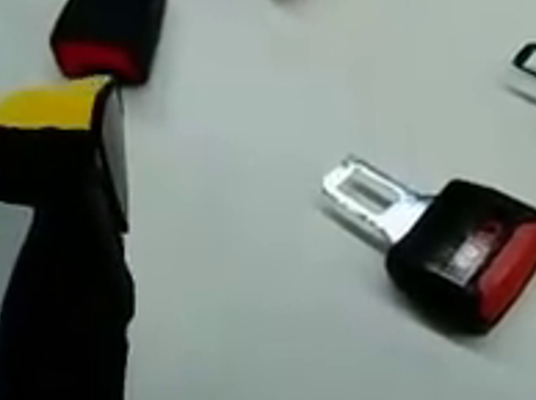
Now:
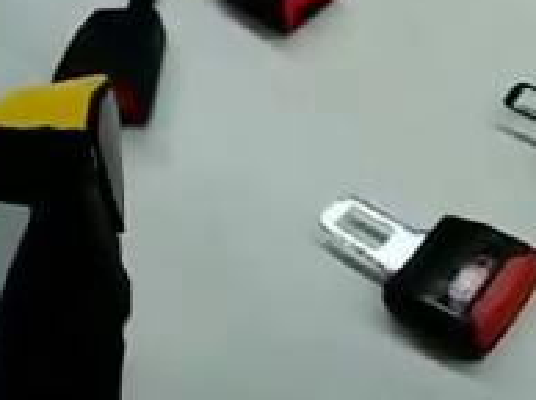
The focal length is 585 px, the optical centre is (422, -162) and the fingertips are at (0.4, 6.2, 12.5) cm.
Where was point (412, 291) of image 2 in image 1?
[416, 260]
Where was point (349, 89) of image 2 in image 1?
[353, 47]
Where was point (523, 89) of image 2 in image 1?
[533, 50]
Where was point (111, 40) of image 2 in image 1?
out of view
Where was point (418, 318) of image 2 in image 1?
[422, 288]
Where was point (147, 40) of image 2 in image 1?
out of view
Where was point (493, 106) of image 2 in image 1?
[501, 66]
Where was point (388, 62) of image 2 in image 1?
[393, 20]
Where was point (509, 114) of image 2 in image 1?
[519, 75]
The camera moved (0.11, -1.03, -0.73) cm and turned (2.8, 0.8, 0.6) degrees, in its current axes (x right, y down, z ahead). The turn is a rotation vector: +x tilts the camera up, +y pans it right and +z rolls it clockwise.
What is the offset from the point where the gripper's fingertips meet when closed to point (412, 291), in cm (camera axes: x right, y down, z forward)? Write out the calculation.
Match in image 1: (416, 260)
Lens distortion: too large to triangulate
Depth by eye ≈ 15.8 cm
Right of the camera ≈ -0.3 cm
Down from the camera ≈ 15.8 cm
Offset = (right, down, depth) - fingertips = (-0.3, 15.8, 15.8) - (0.4, 6.2, 12.5) = (-0.7, 9.6, 3.3) cm
Between the fingers? no
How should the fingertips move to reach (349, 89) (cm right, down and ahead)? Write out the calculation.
Match in image 1: (353, 47)
Lens distortion: too large to triangulate
Depth by eye ≈ 28.4 cm
Right of the camera ≈ -3.8 cm
Down from the camera ≈ 13.2 cm
Offset = (right, down, depth) - fingertips = (-3.8, 13.2, 28.4) - (0.4, 6.2, 12.5) = (-4.2, 7.0, 15.9) cm
Between the fingers? no
